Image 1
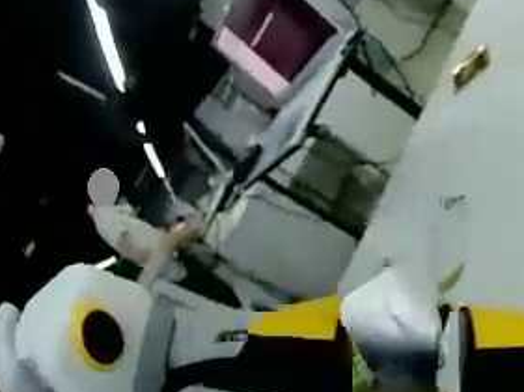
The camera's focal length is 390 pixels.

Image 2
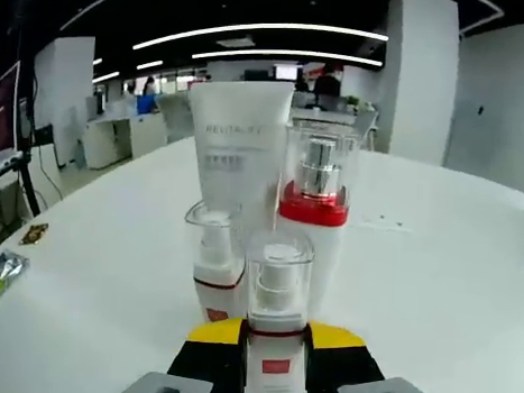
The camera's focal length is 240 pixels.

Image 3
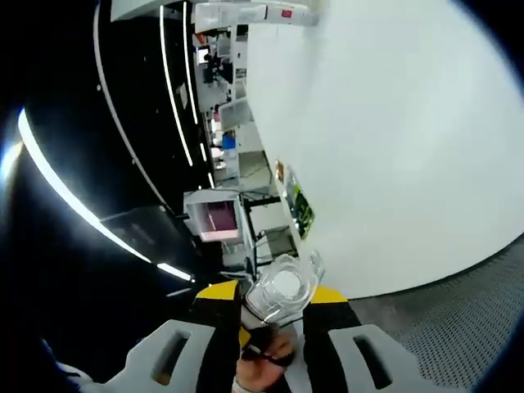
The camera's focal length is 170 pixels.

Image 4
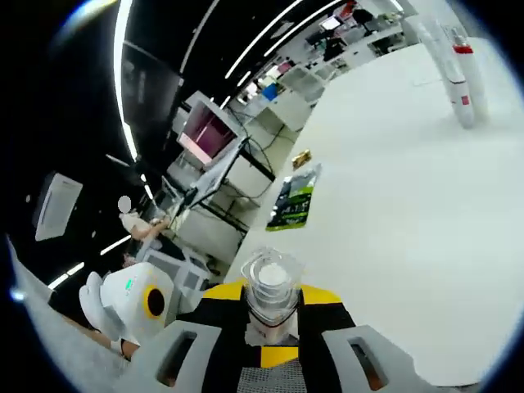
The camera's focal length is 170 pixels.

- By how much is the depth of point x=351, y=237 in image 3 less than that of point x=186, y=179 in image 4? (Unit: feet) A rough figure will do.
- 15 ft
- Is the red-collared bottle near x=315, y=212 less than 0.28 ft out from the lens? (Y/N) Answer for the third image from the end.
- N
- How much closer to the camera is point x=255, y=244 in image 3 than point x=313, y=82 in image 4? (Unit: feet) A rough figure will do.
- 3 ft
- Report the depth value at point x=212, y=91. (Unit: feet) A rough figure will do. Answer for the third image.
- 14 ft
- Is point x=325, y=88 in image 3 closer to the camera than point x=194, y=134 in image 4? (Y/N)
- Y
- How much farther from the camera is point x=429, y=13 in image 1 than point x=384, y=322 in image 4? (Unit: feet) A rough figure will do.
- 10 ft
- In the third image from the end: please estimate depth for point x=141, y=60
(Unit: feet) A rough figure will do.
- 15 ft
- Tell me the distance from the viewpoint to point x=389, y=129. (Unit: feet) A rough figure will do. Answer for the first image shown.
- 6 ft
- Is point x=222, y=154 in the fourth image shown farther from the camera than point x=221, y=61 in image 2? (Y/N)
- N
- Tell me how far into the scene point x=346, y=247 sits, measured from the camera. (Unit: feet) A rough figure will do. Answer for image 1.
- 6 ft
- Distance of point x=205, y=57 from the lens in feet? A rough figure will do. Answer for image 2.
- 16 ft
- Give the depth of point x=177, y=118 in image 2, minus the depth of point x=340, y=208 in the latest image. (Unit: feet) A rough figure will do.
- 5 ft
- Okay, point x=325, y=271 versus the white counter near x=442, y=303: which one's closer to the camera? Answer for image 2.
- Point x=325, y=271
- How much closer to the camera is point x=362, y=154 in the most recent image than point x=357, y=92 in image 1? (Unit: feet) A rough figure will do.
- 5 ft
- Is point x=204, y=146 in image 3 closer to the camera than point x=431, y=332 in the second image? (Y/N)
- N
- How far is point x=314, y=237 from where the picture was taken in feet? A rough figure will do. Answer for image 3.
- 1 ft
